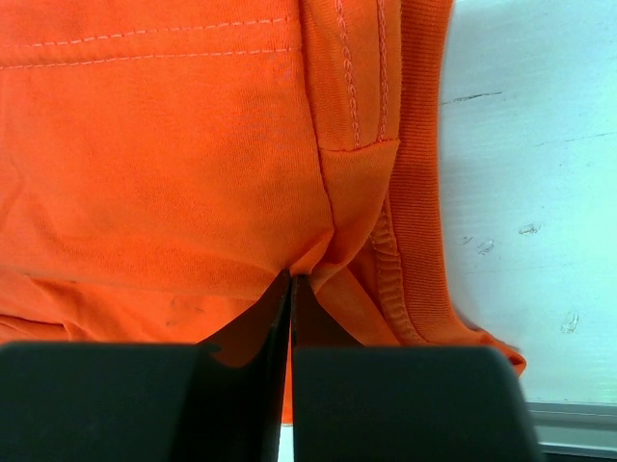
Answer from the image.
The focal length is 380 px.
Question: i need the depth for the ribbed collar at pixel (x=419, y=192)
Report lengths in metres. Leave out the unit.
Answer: 0.124

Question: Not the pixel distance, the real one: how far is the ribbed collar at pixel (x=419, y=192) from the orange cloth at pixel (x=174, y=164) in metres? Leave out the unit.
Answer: 0.083

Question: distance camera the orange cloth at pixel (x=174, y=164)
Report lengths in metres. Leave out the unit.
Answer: 0.128

